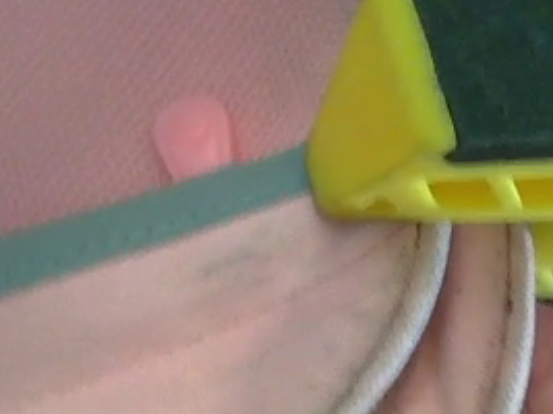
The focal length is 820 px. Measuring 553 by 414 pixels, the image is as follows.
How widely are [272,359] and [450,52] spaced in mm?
62

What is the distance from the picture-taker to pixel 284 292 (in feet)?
0.481

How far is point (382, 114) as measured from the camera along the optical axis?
0.120m

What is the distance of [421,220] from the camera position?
130 millimetres

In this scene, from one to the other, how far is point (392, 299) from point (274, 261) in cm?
2.2

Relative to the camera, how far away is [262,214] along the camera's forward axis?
0.145 metres

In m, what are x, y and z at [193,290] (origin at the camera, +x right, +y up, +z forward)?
(-0.014, -0.015, 0.147)

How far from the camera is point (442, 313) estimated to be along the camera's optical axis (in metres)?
0.141

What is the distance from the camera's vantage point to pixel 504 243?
139 mm

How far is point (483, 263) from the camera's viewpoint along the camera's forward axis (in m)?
0.140

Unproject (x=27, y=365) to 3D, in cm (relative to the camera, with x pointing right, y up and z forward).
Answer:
(-4.3, -2.8, 14.9)

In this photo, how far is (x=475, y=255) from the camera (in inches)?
5.55

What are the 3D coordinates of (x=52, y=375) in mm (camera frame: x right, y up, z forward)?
(-39, -30, 149)

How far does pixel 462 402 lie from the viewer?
0.133m
